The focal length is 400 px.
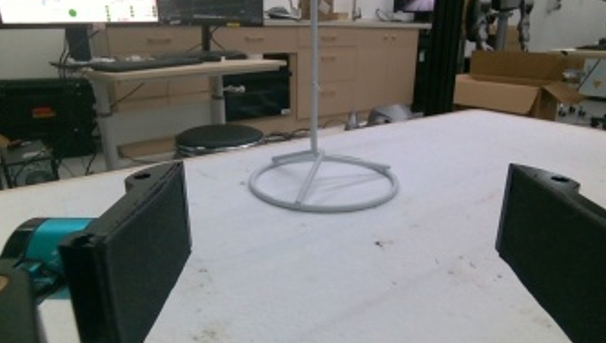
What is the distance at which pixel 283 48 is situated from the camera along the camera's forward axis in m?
2.397

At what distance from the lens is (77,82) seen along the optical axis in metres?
2.172

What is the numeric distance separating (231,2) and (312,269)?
211.3 centimetres

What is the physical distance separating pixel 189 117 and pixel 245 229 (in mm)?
1731

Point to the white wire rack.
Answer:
(320, 186)

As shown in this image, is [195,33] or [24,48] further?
[24,48]

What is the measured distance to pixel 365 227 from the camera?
0.312 m

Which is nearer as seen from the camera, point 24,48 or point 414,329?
point 414,329

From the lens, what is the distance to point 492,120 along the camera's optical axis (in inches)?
28.36

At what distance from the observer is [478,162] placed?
0.485 metres

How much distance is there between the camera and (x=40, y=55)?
2.524m

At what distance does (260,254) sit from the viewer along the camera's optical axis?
0.271 m

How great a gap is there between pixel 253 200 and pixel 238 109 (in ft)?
6.610

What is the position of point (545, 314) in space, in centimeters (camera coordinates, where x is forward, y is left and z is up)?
(21.3, -13.2, -7.8)

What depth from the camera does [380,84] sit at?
9.525 feet

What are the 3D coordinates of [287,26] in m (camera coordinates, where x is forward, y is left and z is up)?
(2.382, 0.093, 0.883)

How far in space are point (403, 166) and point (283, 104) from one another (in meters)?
2.053

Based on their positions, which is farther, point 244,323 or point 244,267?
point 244,267
